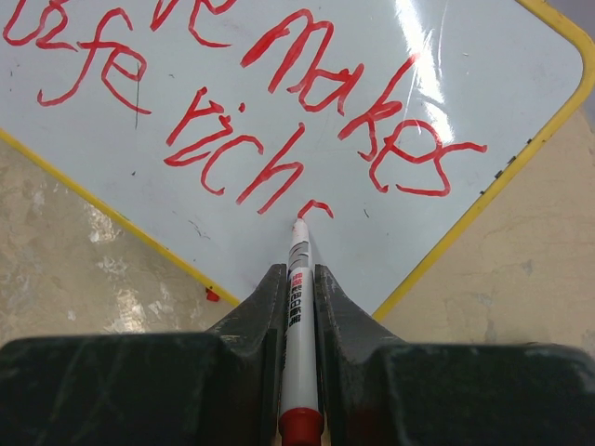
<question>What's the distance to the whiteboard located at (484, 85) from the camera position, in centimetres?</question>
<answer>Approximately 16.2 cm.</answer>
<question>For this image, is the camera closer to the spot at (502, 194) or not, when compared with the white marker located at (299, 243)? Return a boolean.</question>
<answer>False</answer>
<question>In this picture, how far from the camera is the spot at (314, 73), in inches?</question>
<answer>Close to 6.7 in.</answer>
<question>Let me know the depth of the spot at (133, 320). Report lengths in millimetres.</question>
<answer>I'd estimate 322 mm.</answer>
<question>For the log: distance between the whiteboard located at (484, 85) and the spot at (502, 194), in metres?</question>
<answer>Straight line: 0.301 m.</answer>
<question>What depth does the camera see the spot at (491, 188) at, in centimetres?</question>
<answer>17.3 cm, roughly.</answer>
